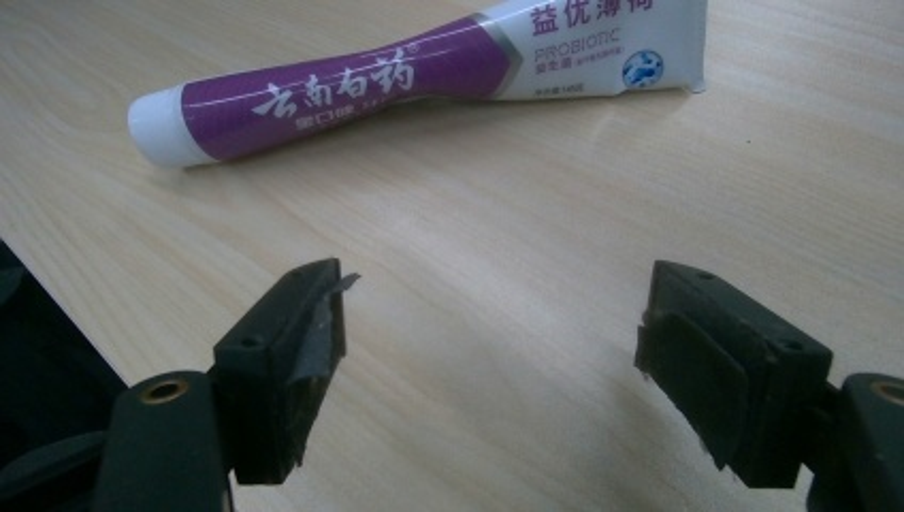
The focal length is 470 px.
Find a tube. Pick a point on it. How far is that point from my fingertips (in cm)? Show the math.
Where the fingertips would meet: at (487, 282), depth ≈ 11.2 cm
Tube: at (427, 67), depth ≈ 14.2 cm
Ahead = object depth - fingertip depth = 14.2 - 11.2 = 3.0 cm
Right of the fingertips ≈ -1.6 cm
Down from the fingertips ≈ -6.5 cm
Straight-line distance = sqrt(ahead^2 + right^2 + down^2) = sqrt(3.0^2 + (-1.6)^2 + (-6.5)^2) = 7.3 cm
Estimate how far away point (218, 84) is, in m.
0.154
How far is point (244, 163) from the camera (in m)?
0.179
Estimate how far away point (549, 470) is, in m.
0.114
